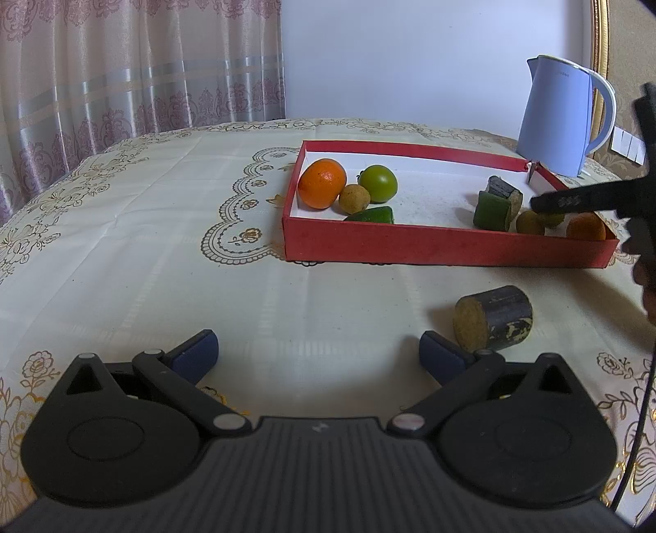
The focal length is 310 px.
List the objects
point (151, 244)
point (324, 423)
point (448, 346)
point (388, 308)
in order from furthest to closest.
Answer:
point (151, 244), point (388, 308), point (448, 346), point (324, 423)

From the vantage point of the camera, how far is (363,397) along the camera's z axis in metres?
0.131

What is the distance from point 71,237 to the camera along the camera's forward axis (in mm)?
242

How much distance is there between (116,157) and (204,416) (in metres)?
0.578

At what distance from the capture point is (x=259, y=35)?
3.295ft

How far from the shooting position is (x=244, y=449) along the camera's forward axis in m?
0.052

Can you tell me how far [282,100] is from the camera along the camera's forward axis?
48.24 inches

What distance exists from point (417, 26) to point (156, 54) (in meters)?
0.909

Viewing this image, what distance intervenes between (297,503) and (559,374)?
0.082 metres

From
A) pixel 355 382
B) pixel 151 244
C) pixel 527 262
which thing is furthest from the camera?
pixel 151 244

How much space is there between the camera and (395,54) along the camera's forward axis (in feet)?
3.104

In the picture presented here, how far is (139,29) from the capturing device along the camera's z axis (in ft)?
1.883

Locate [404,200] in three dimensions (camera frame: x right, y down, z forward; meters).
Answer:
(0.082, -0.058, 0.287)

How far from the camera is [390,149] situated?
0.341 metres

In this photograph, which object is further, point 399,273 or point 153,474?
point 399,273

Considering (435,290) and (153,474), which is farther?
(435,290)

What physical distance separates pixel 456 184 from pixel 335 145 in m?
0.148

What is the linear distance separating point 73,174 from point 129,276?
430mm

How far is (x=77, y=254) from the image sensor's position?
8.57 inches

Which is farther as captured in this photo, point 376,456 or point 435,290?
point 435,290

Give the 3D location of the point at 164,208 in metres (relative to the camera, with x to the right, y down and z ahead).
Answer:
(-0.161, -0.054, 0.283)

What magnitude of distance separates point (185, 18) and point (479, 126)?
3.633ft

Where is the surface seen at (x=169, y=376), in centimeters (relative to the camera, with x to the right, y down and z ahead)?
(-4.5, 3.5, 7.9)
